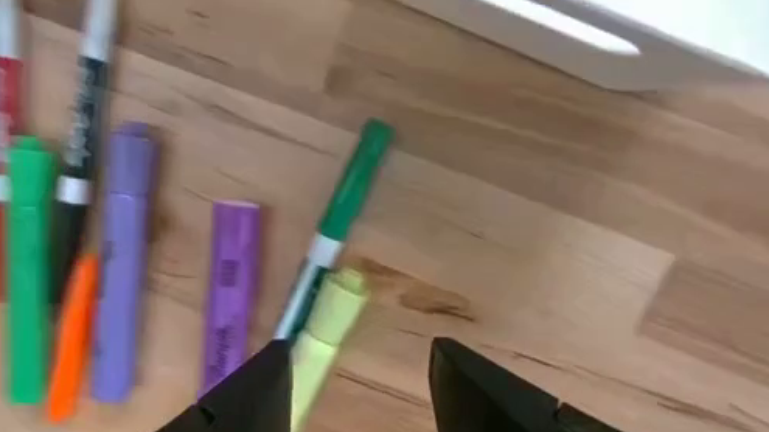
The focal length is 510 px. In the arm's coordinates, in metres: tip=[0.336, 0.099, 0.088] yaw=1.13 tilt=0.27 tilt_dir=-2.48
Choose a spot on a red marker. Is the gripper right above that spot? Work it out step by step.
Red marker: pixel (3, 61)
Where the gripper would land: (405, 261)
Offset right in the image ≈ -0.164 m
Offset up in the image ≈ 0.078 m
Image right, in the arm's axes = (cos(yaw), sin(yaw)) = (cos(1.13), sin(1.13)) = (0.427, 0.904)
Image up, in the arm's axes = (-sin(yaw), cos(yaw)) = (-0.904, 0.427)
Move = offset right × image right + offset up × image up = -0.164 × (0.427, 0.904) + 0.078 × (-0.904, 0.427) = (-0.141, -0.115) m
Goal = tip + move = (0.336, 0.099) + (-0.141, -0.115) = (0.195, -0.016) m
Distance to move = √((-0.141)² + (-0.115)²) = 0.182 m
Lined up (within 0.02 m)? 0.182 ≥ 0.02, so no
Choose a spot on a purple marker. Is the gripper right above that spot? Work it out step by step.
Purple marker: pixel (131, 148)
Where the gripper would land: (405, 261)
Offset right in the image ≈ -0.107 m
Offset up in the image ≈ 0.044 m
Image right, in the arm's axes = (cos(yaw), sin(yaw)) = (cos(1.13), sin(1.13)) = (0.427, 0.904)
Image up, in the arm's axes = (-sin(yaw), cos(yaw)) = (-0.904, 0.427)
Move = offset right × image right + offset up × image up = -0.107 × (0.427, 0.904) + 0.044 × (-0.904, 0.427) = (-0.085, -0.078) m
Goal = tip + move = (0.336, 0.099) + (-0.085, -0.078) = (0.251, 0.021) m
Distance to move = √((-0.085)² + (-0.078)²) = 0.115 m
Lined up (within 0.02 m)? 0.115 ≥ 0.02, so no
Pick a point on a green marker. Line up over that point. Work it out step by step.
Green marker: pixel (31, 160)
Where the gripper would land: (405, 261)
Offset right in the image ≈ -0.152 m
Offset up in the image ≈ 0.039 m
Image right, in the arm's axes = (cos(yaw), sin(yaw)) = (cos(1.13), sin(1.13)) = (0.427, 0.904)
Image up, in the arm's axes = (-sin(yaw), cos(yaw)) = (-0.904, 0.427)
Move = offset right × image right + offset up × image up = -0.152 × (0.427, 0.904) + 0.039 × (-0.904, 0.427) = (-0.100, -0.121) m
Goal = tip + move = (0.336, 0.099) + (-0.100, -0.121) = (0.236, -0.022) m
Distance to move = √((-0.100)² + (-0.121)²) = 0.157 m
Already lined up (within 0.02 m)? 0.157 ≥ 0.02, so no
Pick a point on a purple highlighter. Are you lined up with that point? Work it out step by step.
Purple highlighter: pixel (232, 292)
Where the gripper would land: (405, 261)
Offset right in the image ≈ -0.066 m
Offset up in the image ≈ -0.012 m
Image right, in the arm's axes = (cos(yaw), sin(yaw)) = (cos(1.13), sin(1.13)) = (0.427, 0.904)
Image up, in the arm's axes = (-sin(yaw), cos(yaw)) = (-0.904, 0.427)
Move = offset right × image right + offset up × image up = -0.066 × (0.427, 0.904) + (-0.012) × (-0.904, 0.427) = (-0.017, -0.065) m
Goal = tip + move = (0.336, 0.099) + (-0.017, -0.065) = (0.319, 0.034) m
Distance to move = √((-0.017)² + (-0.065)²) = 0.067 m
Lined up (within 0.02 m)? 0.067 ≥ 0.02, so no
